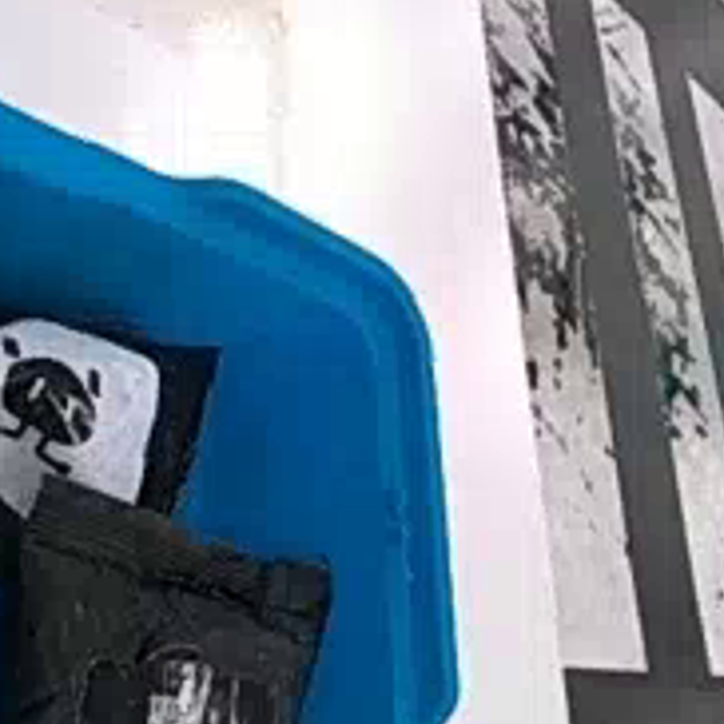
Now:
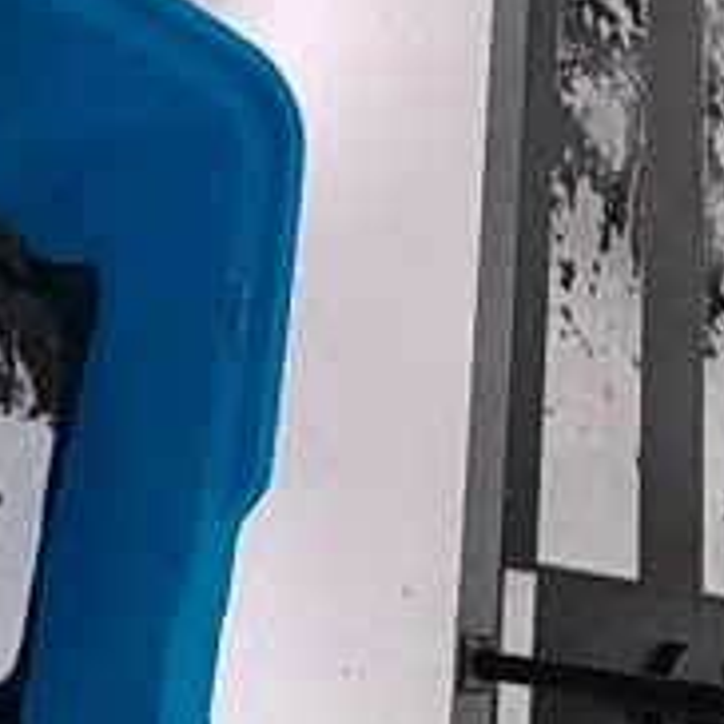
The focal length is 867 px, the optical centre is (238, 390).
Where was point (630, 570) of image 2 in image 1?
[639, 662]
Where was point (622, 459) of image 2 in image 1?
[612, 550]
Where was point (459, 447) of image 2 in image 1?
[549, 599]
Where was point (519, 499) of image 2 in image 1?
hidden
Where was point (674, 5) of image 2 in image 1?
[586, 116]
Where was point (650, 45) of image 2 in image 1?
[570, 153]
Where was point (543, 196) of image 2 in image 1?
hidden
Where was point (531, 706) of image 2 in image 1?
out of view
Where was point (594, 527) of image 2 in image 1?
[598, 622]
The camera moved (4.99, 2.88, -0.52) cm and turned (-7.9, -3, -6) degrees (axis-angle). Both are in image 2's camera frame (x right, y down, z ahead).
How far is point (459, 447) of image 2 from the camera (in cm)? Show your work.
In image 1: (549, 599)
Lens distortion: small
Without the rotation = (549, 599) rotated by (7.9, 3, 6) degrees = (575, 512)
Parallax in x = 575 - 459 = 116 px
Pixels from centre = 575 - 238 = 337 px
Depth = (focal length * move right - pixels from centre * move ahead) / parallax = (867 * 4.99 - 337 * (-0.52)) / 116 = (4326.33 - (-175.24)) / 116 = 4501.57 / 116 = 38.8 cm
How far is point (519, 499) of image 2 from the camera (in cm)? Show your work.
In image 1: hidden, so can't triangulate
Depth by eye: about 170.5 cm
